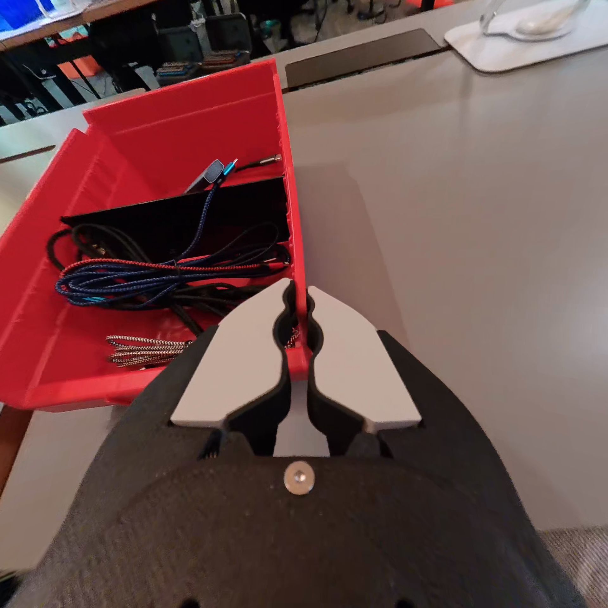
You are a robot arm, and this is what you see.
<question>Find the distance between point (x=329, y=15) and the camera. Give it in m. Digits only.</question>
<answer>2.546</answer>
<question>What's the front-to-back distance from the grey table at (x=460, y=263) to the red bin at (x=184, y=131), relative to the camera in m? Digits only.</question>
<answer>0.062</answer>
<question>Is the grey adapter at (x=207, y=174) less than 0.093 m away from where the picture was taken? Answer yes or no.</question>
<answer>No.</answer>
